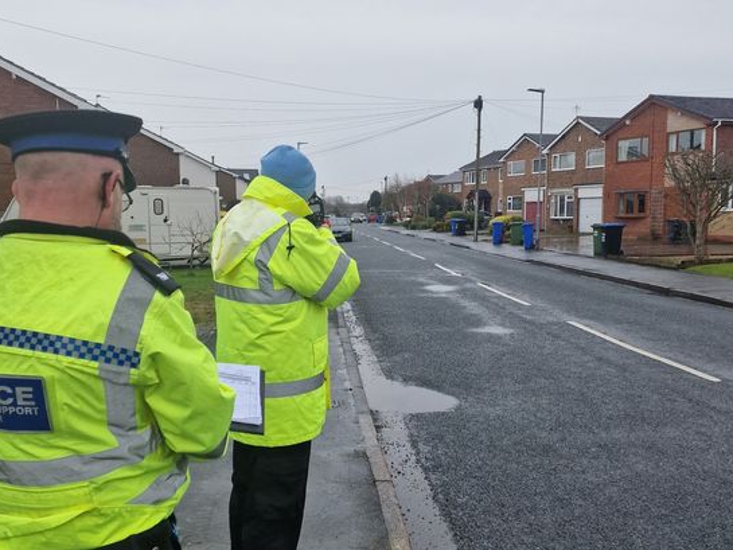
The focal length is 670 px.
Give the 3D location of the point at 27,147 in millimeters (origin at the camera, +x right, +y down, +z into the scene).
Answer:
(-902, -340, 1786)

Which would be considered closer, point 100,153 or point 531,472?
point 100,153

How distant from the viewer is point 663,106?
35.2m

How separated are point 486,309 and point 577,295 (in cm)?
347

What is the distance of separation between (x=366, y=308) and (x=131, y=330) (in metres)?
11.9

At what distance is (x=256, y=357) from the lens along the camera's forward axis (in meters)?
3.08

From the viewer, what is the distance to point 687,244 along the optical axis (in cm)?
3083

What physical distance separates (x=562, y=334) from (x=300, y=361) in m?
8.12

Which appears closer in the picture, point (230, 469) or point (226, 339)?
point (226, 339)

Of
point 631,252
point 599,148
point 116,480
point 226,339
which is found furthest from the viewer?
point 599,148

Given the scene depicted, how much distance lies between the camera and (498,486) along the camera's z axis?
4.72 meters

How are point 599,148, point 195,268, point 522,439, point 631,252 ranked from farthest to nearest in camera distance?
point 599,148
point 631,252
point 195,268
point 522,439

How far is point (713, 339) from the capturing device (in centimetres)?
1012

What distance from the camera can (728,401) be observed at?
6.77m

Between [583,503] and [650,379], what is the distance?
3.71 metres

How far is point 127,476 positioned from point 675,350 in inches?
352

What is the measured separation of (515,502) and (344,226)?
3573cm

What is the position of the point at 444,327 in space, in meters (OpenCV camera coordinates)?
(1.29, 0.87, 11.17)

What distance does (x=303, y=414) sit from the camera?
122 inches

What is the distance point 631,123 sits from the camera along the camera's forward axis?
37.6m

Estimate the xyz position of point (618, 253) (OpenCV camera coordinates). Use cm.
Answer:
(924, -79, 2474)

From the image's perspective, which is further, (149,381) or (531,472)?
(531,472)

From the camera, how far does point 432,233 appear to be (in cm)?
5215
